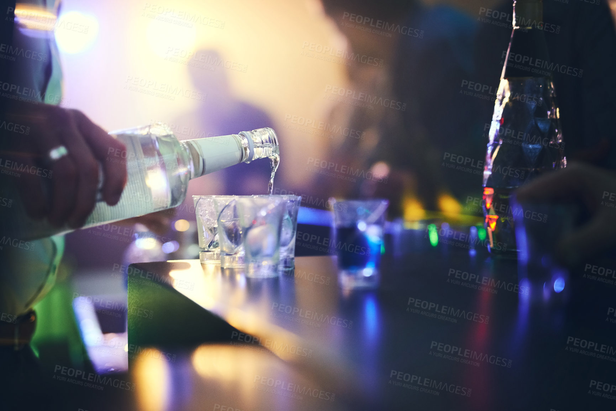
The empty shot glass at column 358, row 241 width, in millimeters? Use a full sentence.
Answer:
The empty shot glass at column 358, row 241 measures 40 mm across.
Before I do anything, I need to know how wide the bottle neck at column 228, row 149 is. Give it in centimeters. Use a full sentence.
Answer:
The span of the bottle neck at column 228, row 149 from edge to edge is 2.6 cm.
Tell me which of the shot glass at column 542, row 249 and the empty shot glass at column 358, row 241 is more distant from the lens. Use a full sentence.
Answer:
Between the shot glass at column 542, row 249 and the empty shot glass at column 358, row 241, the one lying at greater depth is the empty shot glass.
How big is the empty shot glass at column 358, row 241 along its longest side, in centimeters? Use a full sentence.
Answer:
From one end to the other, the empty shot glass at column 358, row 241 is roughly 7.2 cm.
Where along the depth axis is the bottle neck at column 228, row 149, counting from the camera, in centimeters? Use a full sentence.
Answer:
Looking through the camera, the bottle neck at column 228, row 149 is about 58.6 cm away.
